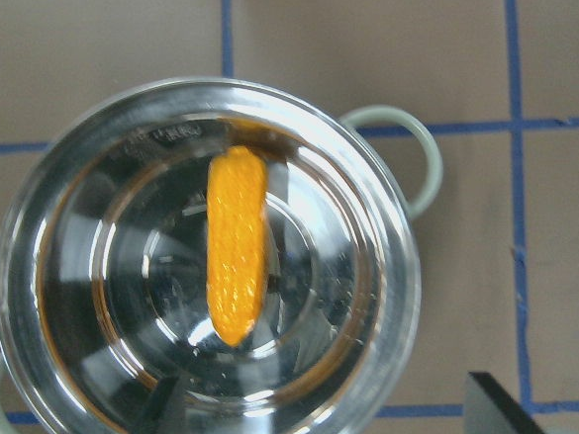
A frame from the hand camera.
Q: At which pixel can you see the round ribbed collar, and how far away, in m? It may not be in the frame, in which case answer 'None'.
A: None
